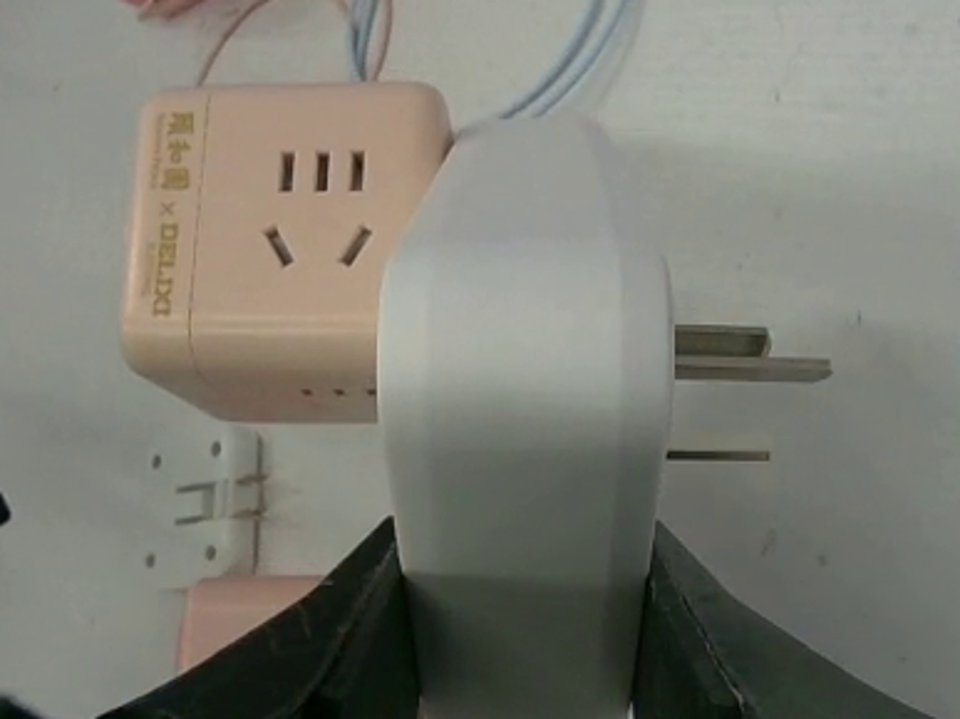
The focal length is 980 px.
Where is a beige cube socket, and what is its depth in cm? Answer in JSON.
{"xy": [276, 192], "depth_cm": 17.3}
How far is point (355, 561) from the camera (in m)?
0.12
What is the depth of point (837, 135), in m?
0.28
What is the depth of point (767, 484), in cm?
26.8
